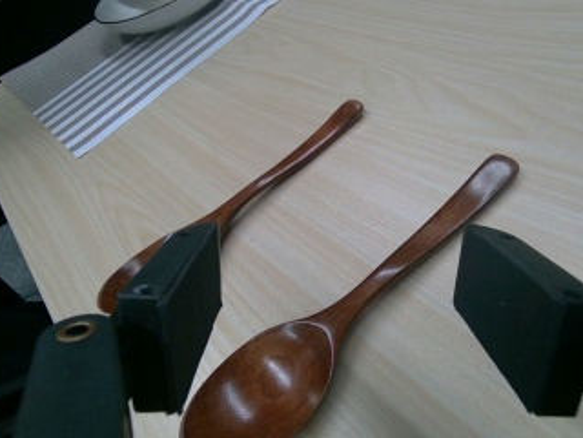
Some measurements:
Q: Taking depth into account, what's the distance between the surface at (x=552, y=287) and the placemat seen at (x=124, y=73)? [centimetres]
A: 43.4 cm
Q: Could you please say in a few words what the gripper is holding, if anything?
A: Nothing; its jaws are open
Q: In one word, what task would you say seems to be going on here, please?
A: Grasping
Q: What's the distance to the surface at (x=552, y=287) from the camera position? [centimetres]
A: 6.8 cm
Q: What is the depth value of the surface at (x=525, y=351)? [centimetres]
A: 7.3 cm
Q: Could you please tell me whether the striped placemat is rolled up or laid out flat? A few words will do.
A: Laid out flat
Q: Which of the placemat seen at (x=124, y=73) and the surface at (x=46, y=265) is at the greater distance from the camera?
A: The placemat seen at (x=124, y=73)
